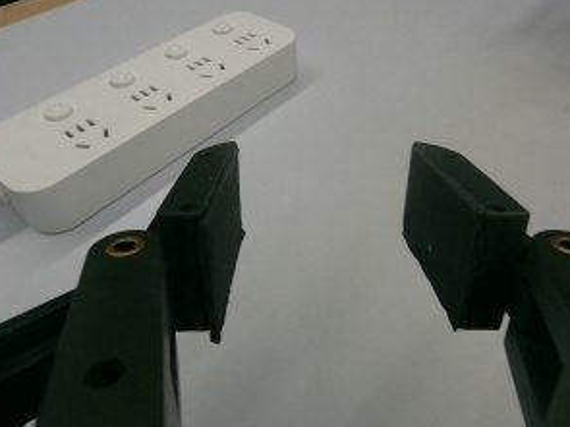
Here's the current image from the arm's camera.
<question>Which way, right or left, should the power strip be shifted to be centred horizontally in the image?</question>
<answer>right</answer>
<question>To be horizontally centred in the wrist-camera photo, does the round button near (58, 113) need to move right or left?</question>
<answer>right</answer>
